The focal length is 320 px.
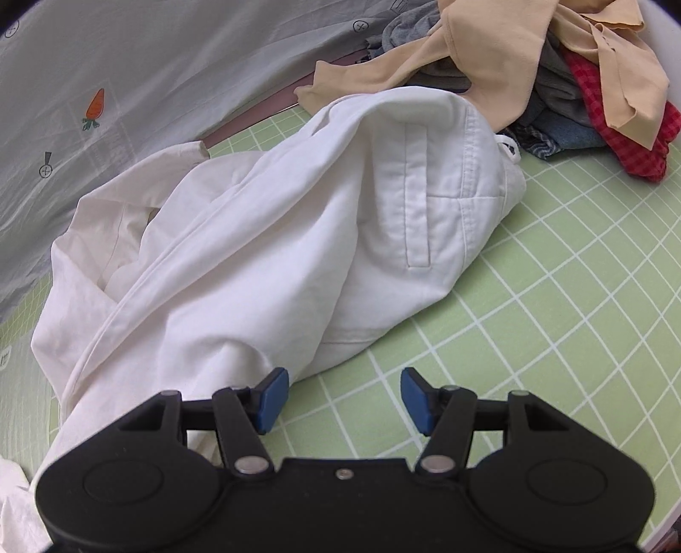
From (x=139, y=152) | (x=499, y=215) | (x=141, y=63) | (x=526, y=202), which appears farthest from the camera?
(x=139, y=152)

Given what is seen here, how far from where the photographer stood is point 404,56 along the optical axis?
1.039 ft

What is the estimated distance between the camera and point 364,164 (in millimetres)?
197

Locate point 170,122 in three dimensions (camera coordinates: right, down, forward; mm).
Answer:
(-286, -278, 398)

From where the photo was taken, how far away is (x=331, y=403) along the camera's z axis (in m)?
0.20

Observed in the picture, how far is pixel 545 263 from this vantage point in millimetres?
216

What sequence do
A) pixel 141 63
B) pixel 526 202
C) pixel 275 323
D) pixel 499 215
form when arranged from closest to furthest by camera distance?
pixel 275 323, pixel 499 215, pixel 526 202, pixel 141 63

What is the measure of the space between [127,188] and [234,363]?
266 millimetres

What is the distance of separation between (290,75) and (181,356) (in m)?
0.46

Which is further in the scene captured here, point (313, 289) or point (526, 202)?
point (526, 202)

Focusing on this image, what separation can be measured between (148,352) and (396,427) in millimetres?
179

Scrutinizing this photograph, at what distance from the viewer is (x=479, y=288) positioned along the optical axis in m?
0.22

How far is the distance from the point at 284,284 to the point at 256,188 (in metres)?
0.07

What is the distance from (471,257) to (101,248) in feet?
1.35

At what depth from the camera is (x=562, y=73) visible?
22.3cm

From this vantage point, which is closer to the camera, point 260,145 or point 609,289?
point 609,289

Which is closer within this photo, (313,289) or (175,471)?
(175,471)

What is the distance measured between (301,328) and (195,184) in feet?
0.65

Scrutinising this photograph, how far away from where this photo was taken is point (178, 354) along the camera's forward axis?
0.18 meters

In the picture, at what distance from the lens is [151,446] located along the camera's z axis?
0.05m

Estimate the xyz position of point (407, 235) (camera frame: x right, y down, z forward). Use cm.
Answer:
(3.9, -3.9, 20.2)

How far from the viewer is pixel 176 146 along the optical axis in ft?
0.90

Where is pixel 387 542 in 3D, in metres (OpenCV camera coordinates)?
(0.006, 0.038, 0.037)
